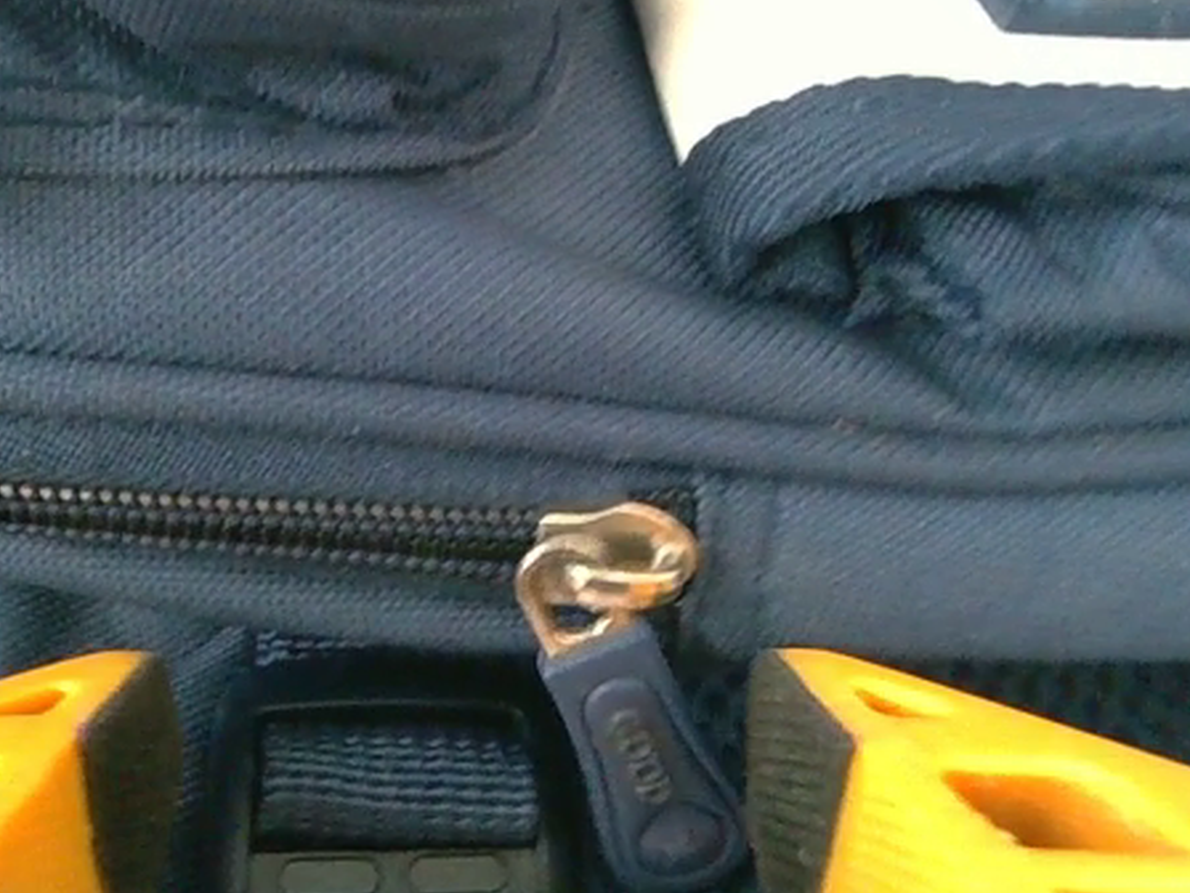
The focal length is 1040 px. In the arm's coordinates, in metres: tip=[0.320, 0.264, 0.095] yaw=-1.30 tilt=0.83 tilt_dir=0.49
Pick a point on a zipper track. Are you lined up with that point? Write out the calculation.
Zipper track: at (474, 543)
Going straight down, the gripper lands at: (534, 718)
Gap right in the picture ~ -0.004 m
Gap up in the picture ~ 0.019 m
Picture right, in the arm's axes = (cos(yaw), sin(yaw)) = (cos(-1.30), sin(-1.30)) = (0.267, -0.964)
Picture up, in the arm's axes = (-sin(yaw), cos(yaw)) = (0.964, 0.267)
Move = gap right * picture right + gap up * picture up = -0.004 * (0.267, -0.964) + 0.019 * (0.964, 0.267) = (0.017, 0.009) m
Goal = tip + move = (0.320, 0.264) + (0.017, 0.009) = (0.337, 0.273) m
Length of the move = sqrt(0.017**2 + 0.009**2) = 0.019 m
Lined up (within 0.02 m)? 0.019 < 0.02, so yes
